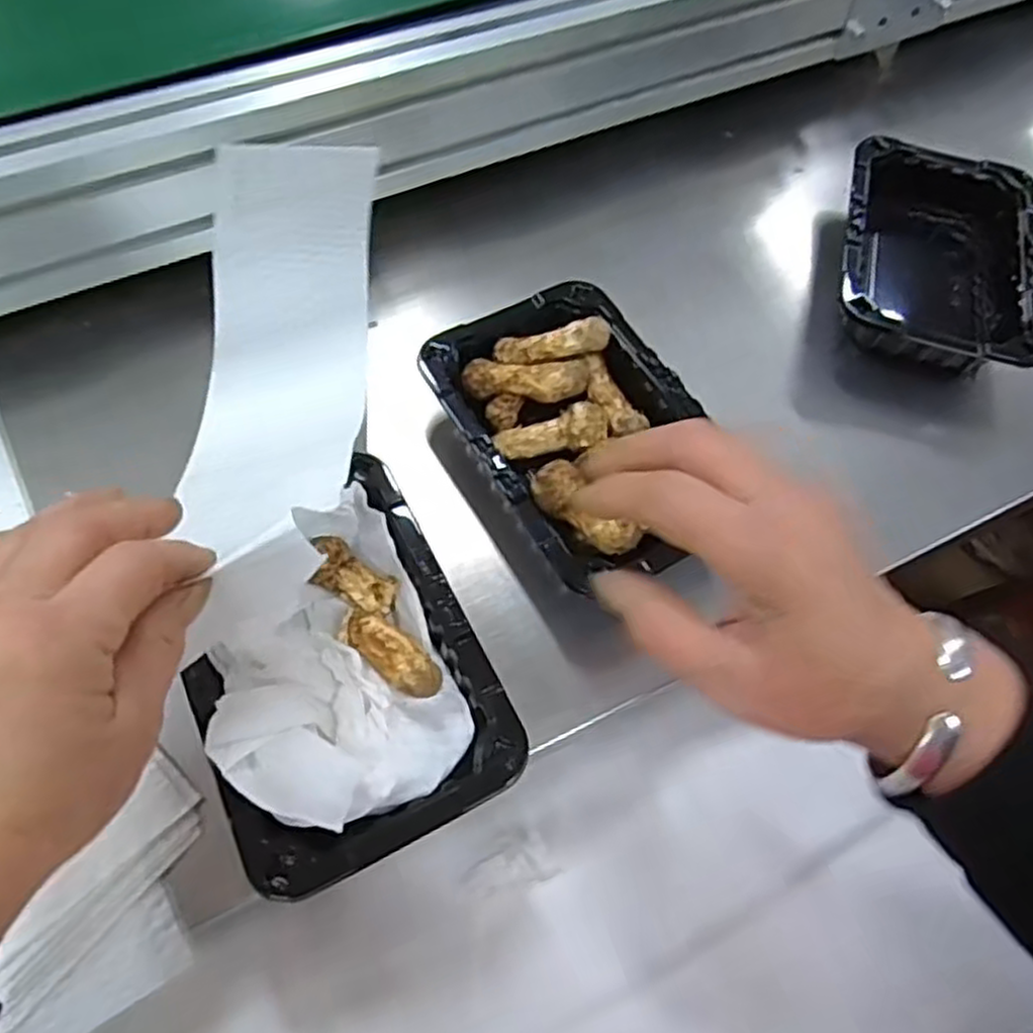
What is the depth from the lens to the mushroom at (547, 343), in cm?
45.4
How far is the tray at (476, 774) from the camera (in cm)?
35.4
